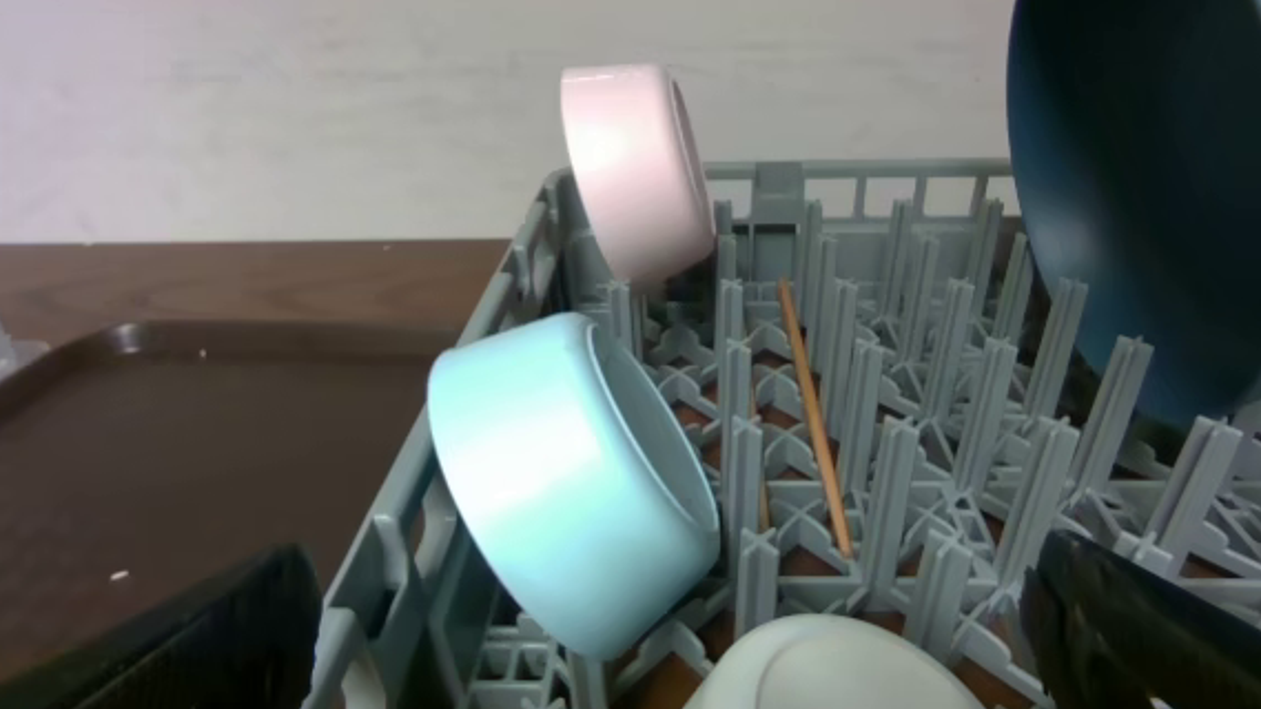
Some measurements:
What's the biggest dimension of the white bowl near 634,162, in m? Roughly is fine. 0.10 metres
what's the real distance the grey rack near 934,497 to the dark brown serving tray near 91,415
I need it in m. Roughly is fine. 0.46 metres
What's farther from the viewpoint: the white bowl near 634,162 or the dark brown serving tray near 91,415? The dark brown serving tray
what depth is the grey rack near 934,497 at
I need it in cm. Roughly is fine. 32 centimetres
